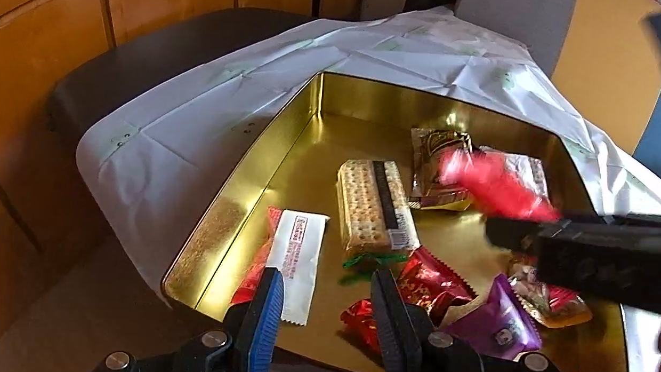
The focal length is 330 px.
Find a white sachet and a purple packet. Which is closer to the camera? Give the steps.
White sachet: at (298, 260), depth ≈ 20.3 cm
Purple packet: at (498, 323), depth ≈ 15.3 cm
Comparison: 15.3 < 20.3
Closer: purple packet
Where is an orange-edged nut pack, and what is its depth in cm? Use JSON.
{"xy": [555, 299], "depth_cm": 17.3}
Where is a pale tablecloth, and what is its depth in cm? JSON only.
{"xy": [206, 115], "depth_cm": 34.4}
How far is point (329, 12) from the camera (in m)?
1.171
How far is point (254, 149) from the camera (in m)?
0.229
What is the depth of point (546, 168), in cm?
29.5
